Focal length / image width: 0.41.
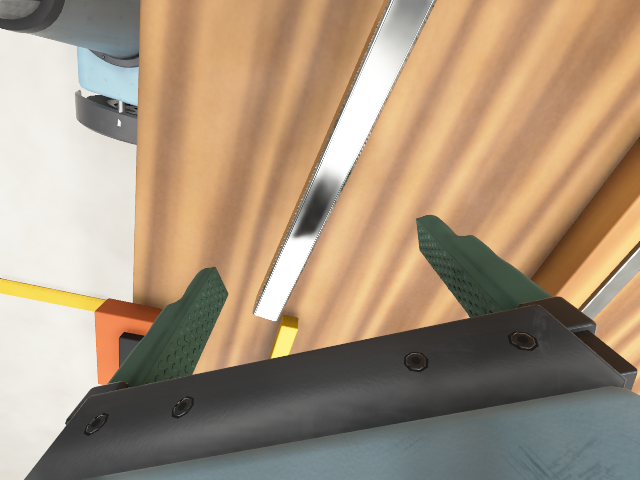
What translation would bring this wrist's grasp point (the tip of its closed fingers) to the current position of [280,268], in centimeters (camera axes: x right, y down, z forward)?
(-1.9, 0.5, -1.0)

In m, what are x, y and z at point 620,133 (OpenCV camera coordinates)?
(0.274, -0.097, 0.251)

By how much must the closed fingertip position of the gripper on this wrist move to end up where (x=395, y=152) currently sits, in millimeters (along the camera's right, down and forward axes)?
(71, -90, 99)

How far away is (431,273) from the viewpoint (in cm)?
31.2

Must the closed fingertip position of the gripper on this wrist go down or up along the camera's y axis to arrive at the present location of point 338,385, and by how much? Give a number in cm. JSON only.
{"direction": "down", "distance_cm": 1.9}

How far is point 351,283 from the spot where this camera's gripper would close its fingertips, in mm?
171

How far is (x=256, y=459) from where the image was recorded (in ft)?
0.150

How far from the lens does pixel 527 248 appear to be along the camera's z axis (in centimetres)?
30.1

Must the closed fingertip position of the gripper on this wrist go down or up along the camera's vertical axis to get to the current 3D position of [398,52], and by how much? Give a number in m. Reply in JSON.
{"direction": "up", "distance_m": 0.080}

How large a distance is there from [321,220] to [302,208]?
1.1 cm

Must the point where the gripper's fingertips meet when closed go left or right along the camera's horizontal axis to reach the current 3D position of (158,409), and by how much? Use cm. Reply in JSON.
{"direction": "left", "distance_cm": 3.4}

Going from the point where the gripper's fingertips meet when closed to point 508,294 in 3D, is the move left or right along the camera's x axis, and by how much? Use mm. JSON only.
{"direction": "right", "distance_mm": 57}

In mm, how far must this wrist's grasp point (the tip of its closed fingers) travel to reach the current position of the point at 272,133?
142

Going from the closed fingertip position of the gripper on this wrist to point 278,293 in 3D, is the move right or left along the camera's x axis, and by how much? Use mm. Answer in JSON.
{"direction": "left", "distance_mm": 21}

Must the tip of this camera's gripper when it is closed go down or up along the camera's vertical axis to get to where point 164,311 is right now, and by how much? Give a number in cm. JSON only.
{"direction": "down", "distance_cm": 2.2}

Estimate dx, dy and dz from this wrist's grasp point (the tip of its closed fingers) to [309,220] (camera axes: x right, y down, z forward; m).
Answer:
(-0.003, -0.019, -0.021)

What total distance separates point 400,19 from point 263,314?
0.147 meters

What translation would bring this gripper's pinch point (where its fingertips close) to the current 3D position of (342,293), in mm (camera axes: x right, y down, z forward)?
(28, 52, 168)

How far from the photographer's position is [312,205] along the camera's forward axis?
0.128 meters
